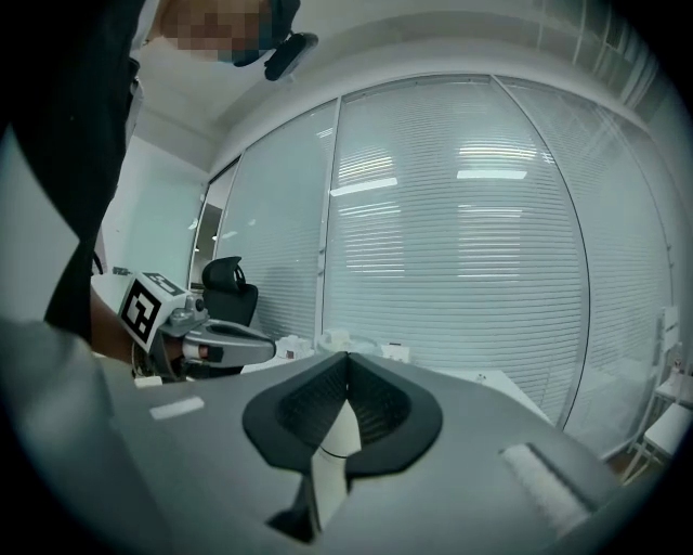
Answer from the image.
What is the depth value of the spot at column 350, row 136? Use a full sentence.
Relative to the camera, the spot at column 350, row 136 sits at a depth of 75.5 cm.
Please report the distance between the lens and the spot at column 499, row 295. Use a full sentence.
The z-distance from the camera to the spot at column 499, row 295 is 42.2 cm.
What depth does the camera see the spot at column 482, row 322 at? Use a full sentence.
In this image, the depth of the spot at column 482, row 322 is roughly 43.6 cm.
